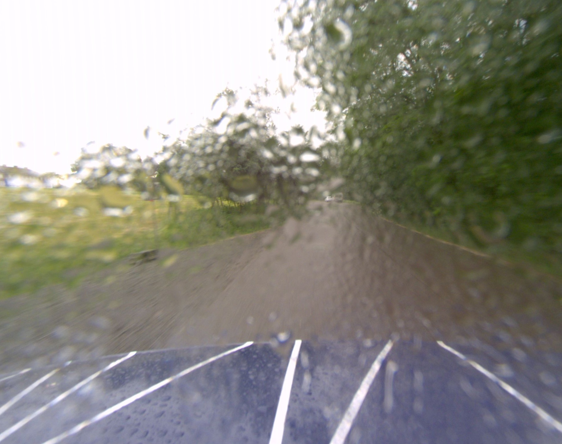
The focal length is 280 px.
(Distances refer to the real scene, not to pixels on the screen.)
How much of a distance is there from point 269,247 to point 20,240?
942 centimetres

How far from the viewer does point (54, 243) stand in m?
11.0

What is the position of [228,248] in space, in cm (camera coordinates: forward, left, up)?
(1023, 185, -93)

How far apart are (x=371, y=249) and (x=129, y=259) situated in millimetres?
7010

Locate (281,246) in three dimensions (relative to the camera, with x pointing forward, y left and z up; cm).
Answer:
(966, -5, -84)

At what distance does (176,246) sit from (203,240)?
3.65 feet

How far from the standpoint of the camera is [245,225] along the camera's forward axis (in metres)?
16.4

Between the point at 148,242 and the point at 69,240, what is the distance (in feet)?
10.4

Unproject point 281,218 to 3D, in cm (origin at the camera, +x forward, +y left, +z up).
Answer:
(2201, -14, 34)

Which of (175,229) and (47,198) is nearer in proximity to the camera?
(175,229)

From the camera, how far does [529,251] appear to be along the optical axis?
5.65 m

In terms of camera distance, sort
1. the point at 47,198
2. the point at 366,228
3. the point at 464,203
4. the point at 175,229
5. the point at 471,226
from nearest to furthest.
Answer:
the point at 464,203, the point at 471,226, the point at 175,229, the point at 366,228, the point at 47,198

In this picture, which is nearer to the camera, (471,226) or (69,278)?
(69,278)

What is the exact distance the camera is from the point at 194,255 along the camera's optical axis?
9.04 metres

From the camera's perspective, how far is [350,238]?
442 inches

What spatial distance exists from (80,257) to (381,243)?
9.24m

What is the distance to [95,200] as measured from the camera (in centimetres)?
3170

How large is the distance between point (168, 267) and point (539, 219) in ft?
27.0

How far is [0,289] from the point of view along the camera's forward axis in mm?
6092

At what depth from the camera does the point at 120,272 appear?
7568mm

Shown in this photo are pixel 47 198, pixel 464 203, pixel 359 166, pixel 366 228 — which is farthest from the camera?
pixel 47 198

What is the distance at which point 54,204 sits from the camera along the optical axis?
24383 mm

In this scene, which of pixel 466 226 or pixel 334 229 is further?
pixel 334 229
